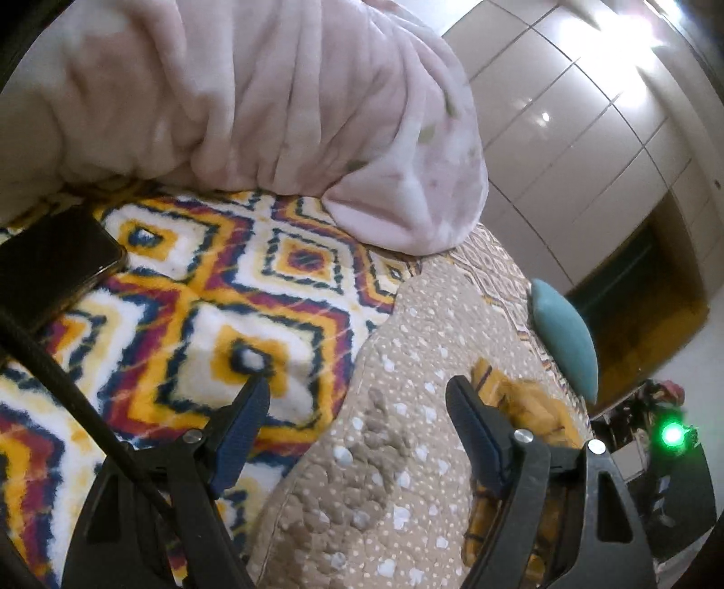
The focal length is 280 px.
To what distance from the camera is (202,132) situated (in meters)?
0.160

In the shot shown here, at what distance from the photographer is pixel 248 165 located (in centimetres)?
23.2

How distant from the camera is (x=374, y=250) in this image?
365 millimetres

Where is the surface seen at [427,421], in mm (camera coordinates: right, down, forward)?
(59, 99, 216)

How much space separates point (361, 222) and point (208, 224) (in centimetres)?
19.0

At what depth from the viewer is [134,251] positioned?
0.147 m

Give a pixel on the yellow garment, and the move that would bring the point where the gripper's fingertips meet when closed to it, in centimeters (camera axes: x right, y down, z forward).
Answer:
(525, 399), offset (18.0, 6.7, 11.9)

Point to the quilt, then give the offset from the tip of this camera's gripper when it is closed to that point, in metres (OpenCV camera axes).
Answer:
[388,453], offset (0.021, 0.068, 0.043)

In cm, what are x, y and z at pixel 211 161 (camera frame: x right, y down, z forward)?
(-12.7, -12.4, 19.4)

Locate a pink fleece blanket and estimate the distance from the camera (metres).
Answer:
[271,104], 0.176 metres

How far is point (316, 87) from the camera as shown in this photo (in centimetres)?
18.1

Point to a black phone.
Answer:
(49, 268)

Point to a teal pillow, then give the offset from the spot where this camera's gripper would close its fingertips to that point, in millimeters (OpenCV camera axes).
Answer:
(566, 335), offset (648, 62, 557)

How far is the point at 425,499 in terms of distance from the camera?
6.45 inches

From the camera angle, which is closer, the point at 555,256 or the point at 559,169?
the point at 559,169

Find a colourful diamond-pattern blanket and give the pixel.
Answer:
(189,289)

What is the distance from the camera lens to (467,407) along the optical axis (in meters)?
0.092

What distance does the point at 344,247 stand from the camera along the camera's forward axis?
0.318m

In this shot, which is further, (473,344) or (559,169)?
(559,169)

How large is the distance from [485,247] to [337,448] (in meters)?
1.017

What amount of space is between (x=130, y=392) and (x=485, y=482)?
0.527 feet

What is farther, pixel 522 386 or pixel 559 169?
pixel 559 169

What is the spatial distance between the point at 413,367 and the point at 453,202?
30.7 centimetres
